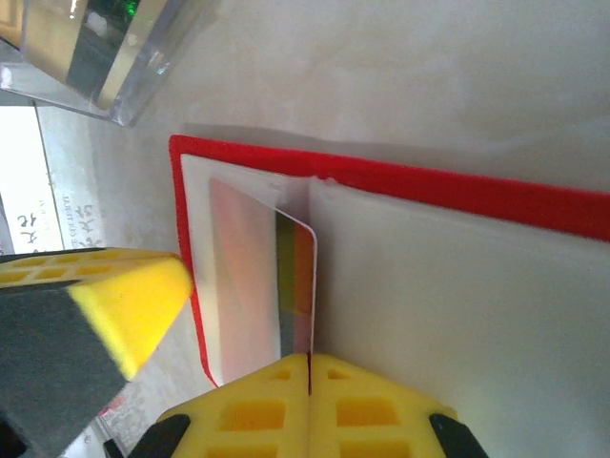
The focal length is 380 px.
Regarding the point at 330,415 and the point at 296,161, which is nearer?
the point at 330,415

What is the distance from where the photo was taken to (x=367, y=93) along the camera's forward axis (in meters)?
0.077

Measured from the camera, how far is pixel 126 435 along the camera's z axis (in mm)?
366

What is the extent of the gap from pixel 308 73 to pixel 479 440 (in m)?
0.083

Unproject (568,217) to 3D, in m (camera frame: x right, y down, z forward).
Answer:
(0.038, -0.002, 0.054)

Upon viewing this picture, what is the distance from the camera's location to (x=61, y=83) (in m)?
0.155

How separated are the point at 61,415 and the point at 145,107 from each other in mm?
119

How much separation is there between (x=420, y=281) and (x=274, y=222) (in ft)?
0.131

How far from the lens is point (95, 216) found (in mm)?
261

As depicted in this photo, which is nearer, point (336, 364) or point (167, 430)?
point (167, 430)

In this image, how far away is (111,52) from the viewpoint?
5.25 inches

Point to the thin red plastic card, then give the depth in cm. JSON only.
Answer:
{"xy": [253, 267], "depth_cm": 10.5}

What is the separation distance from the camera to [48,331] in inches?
4.10

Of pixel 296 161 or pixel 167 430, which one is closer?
pixel 167 430

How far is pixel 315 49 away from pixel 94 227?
0.245m

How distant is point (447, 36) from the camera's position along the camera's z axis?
6.3cm

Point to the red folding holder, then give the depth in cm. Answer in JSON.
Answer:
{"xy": [429, 186], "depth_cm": 6.8}

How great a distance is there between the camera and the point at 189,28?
4.70 inches

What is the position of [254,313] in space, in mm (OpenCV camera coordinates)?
(-15, 24, 110)
